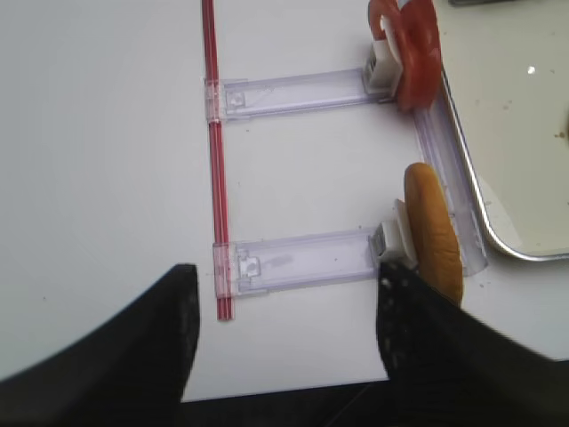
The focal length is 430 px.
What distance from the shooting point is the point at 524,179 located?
33.1cm

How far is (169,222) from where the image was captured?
33.0 centimetres

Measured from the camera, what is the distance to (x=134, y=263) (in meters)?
0.320

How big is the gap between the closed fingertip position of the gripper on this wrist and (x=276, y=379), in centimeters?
19.4

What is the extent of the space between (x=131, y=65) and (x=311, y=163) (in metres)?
0.182

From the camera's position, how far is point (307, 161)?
1.128 feet

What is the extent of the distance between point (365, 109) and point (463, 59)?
96 millimetres

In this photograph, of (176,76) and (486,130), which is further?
(176,76)

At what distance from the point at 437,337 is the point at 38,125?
0.375 m

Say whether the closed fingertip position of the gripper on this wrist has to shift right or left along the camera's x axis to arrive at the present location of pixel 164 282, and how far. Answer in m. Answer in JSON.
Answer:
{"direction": "left", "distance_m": 0.029}

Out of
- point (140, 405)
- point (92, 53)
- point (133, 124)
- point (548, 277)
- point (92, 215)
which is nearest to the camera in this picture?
point (140, 405)

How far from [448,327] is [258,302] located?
23.6 cm

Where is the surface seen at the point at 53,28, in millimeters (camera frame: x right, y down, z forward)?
(-210, -148, 397)

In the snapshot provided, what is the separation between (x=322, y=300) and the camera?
0.306 m

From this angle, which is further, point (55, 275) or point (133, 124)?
point (133, 124)

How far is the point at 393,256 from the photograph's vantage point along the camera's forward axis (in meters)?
0.285

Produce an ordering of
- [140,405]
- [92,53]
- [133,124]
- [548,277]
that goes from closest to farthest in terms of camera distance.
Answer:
[140,405] < [548,277] < [133,124] < [92,53]

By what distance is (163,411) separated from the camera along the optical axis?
0.078 meters

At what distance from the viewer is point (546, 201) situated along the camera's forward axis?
1.064 ft

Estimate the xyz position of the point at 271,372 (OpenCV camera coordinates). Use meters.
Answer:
(-0.009, 0.119, 0.291)

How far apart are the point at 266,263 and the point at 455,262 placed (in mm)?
138

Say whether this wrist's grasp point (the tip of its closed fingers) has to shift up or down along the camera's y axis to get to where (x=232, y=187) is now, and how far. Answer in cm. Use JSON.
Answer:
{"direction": "up", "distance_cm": 3.2}

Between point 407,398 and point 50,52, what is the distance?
1.359 ft

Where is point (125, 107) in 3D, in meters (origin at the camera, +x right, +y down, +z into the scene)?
(-0.134, -0.072, 0.366)

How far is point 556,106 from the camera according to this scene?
351mm

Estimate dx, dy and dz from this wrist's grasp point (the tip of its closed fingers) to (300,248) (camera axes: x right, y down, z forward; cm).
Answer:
(1.0, 1.3, 19.8)

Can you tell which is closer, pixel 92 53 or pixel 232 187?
pixel 232 187
